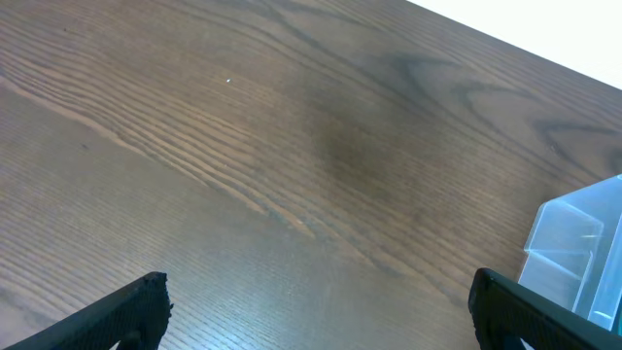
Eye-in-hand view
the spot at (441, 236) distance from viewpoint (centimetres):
35.8
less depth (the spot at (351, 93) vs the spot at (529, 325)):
spot at (529, 325)
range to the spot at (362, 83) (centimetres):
40.2
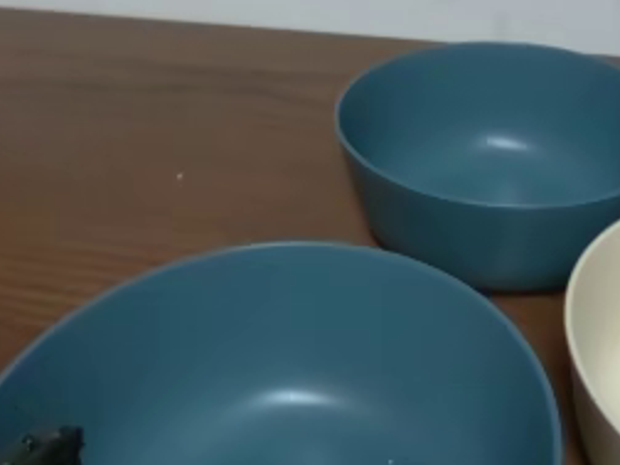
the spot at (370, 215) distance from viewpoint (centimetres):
38.4
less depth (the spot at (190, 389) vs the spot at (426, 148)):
spot at (190, 389)
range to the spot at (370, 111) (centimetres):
42.2
